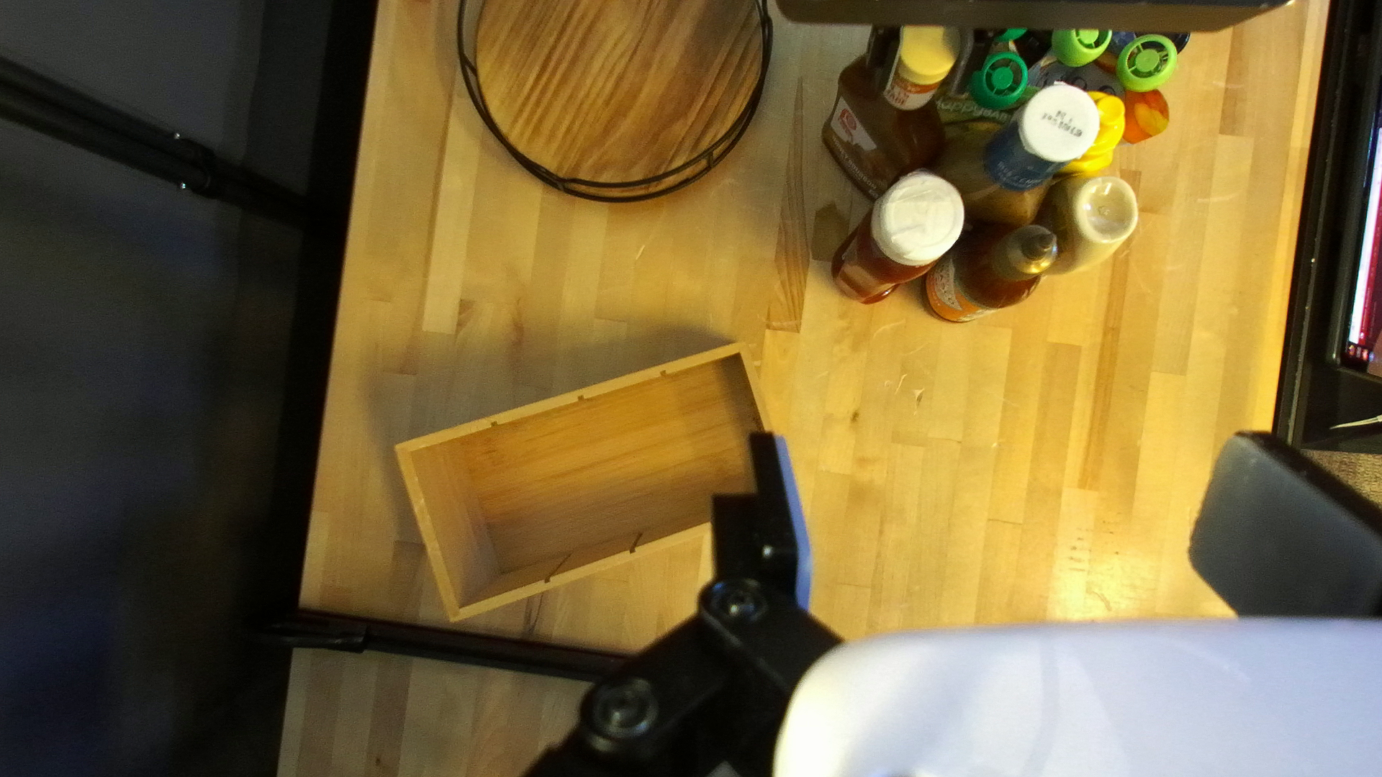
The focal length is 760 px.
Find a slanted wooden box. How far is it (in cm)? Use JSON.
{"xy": [558, 486], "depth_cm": 61.4}
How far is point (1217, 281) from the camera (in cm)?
60.4
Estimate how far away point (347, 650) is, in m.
0.597
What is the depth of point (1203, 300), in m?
0.605
